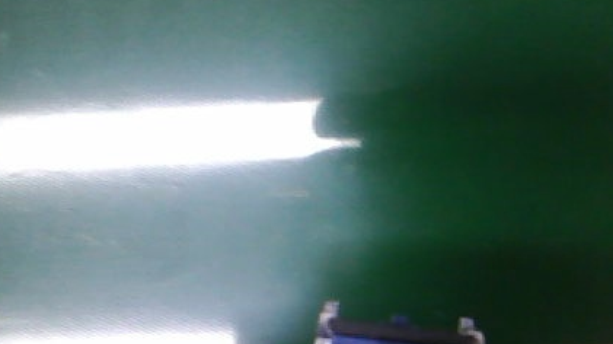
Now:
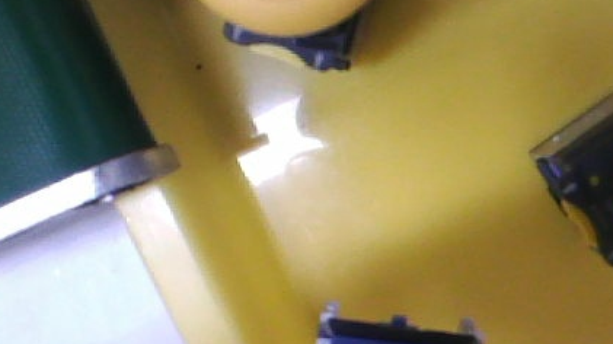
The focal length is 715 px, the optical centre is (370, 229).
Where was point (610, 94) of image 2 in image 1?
out of view
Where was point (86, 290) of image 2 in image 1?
out of view
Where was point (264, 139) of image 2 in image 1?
out of view
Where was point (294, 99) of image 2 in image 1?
out of view
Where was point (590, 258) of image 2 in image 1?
out of view
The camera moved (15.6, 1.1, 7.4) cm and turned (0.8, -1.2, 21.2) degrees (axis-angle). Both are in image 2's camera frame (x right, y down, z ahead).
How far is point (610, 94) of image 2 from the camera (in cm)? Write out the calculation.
In image 1: out of view, so can't triangulate
Depth ≈ 19.7 cm
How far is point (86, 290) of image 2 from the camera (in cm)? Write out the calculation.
In image 1: out of view, so can't triangulate
Depth ≈ 20.8 cm
